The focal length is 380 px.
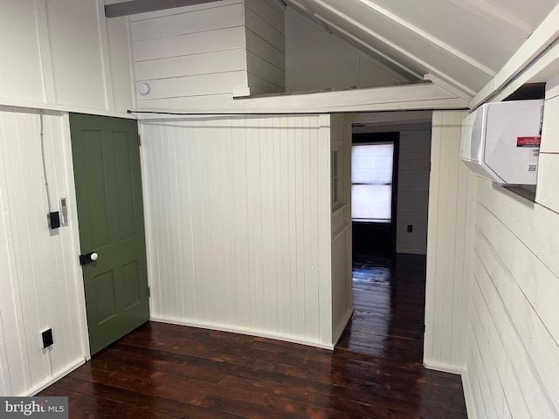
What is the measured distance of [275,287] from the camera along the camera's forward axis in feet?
11.2

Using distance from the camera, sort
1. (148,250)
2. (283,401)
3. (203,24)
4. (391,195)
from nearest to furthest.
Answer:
(283,401), (203,24), (148,250), (391,195)

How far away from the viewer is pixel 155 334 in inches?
141

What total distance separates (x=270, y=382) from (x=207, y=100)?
2.37m

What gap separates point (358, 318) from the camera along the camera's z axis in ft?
12.8

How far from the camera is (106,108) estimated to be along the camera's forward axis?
322cm

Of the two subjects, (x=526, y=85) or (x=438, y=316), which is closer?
(x=526, y=85)

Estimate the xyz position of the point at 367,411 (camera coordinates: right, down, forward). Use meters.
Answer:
(0.58, 1.33, 2.50)

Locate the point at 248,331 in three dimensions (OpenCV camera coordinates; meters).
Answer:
(-0.29, 1.14, 3.55)

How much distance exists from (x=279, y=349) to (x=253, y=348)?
0.75 ft

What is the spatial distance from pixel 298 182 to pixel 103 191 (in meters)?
1.66

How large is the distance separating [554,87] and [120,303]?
3497 millimetres

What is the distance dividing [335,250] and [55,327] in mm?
2324

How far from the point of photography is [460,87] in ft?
7.78

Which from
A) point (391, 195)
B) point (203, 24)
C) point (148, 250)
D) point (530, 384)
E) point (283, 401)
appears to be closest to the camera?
point (530, 384)

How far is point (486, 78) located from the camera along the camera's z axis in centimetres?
179

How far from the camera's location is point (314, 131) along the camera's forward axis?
3.04 meters

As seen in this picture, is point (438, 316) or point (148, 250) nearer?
point (438, 316)

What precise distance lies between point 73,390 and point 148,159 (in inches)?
79.4

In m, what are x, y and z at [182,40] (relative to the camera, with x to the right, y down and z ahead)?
(-0.84, -1.47, 3.29)

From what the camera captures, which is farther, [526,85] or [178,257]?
[178,257]

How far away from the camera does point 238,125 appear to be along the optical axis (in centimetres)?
327

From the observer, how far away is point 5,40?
7.95ft
